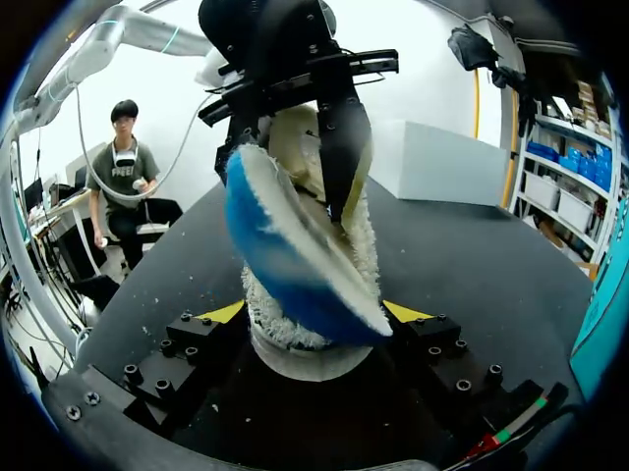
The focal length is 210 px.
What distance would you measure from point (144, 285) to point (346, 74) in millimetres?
227

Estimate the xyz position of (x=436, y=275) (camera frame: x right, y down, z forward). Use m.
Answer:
(0.110, 0.038, 0.163)

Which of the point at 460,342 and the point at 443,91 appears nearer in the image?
the point at 460,342

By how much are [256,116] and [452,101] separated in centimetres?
200.6

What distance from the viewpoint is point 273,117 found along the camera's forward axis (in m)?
0.11

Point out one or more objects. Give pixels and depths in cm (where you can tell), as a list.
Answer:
- insole (286, 254)
- shoe (294, 344): 7.6 cm

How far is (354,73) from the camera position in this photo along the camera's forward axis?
99mm

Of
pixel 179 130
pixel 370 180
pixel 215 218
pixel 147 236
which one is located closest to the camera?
pixel 215 218

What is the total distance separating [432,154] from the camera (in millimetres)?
309

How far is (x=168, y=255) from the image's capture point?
0.18 meters

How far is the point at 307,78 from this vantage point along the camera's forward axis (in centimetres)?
9.9

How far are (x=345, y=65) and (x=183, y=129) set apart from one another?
167.6 cm

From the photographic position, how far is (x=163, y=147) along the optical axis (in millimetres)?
1241

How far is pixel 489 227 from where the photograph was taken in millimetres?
256

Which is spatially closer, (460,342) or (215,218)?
(460,342)

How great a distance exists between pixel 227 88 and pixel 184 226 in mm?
213

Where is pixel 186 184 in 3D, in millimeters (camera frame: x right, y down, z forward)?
(-1054, -391, 1429)

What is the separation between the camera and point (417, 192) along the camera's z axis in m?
0.34
